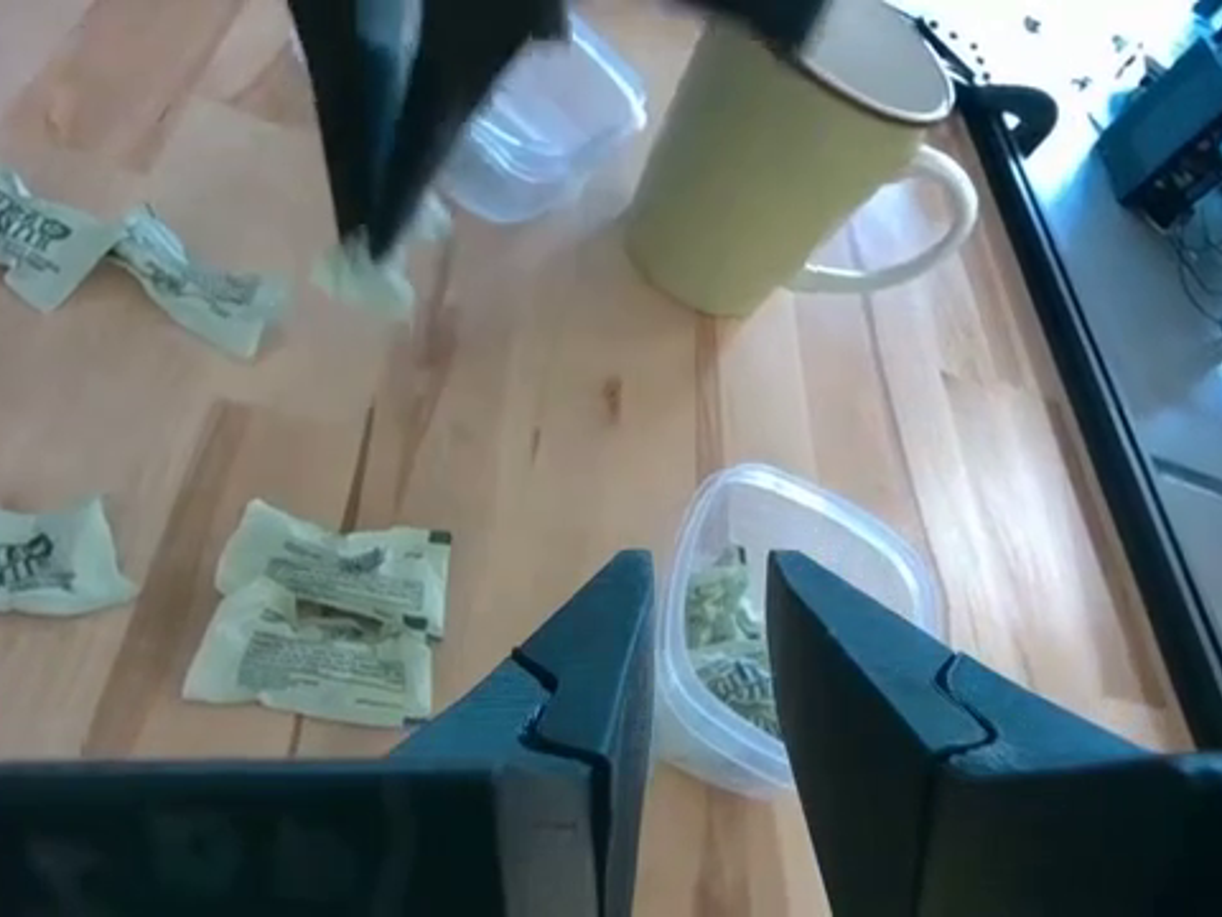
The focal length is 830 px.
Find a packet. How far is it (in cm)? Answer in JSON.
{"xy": [301, 658], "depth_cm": 20.9}
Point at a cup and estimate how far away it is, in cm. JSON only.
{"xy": [793, 128], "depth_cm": 28.2}
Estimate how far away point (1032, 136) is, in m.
0.619
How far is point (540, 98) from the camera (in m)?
0.370
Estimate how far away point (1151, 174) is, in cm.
303.1
